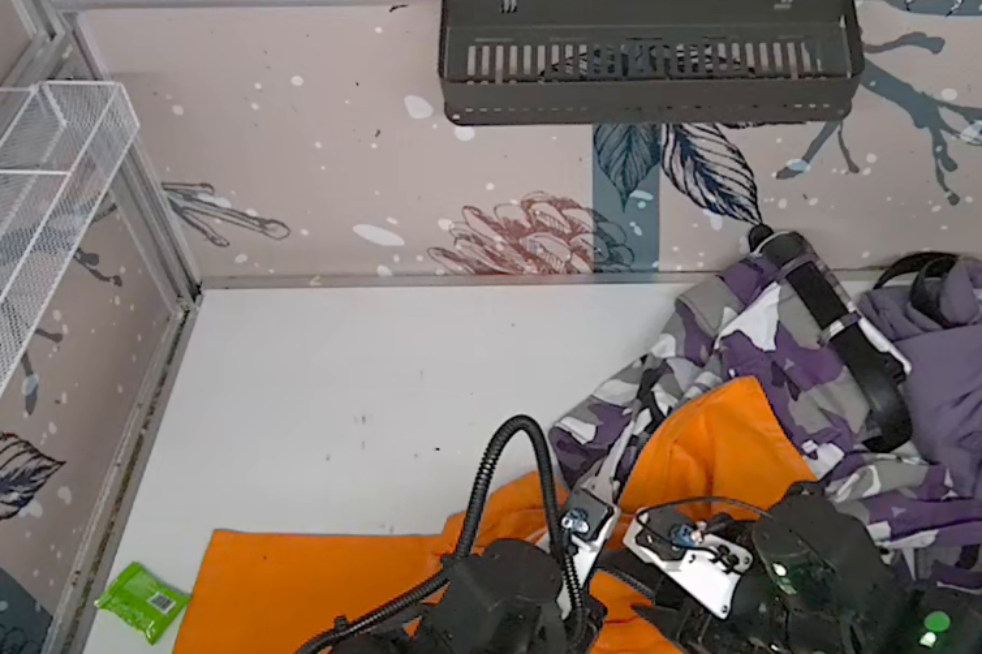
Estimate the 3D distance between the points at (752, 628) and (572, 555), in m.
0.140
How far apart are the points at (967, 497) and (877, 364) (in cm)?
17.1
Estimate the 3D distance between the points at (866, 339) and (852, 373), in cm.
4.5
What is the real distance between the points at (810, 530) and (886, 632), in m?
0.084
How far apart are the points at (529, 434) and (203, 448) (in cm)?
59.0
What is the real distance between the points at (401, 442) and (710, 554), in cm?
50.5
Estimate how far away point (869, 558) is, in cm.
59.3
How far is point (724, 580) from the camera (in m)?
0.682
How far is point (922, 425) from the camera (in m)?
1.020
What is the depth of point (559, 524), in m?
0.664
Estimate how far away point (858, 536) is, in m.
0.585
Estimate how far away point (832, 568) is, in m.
0.575
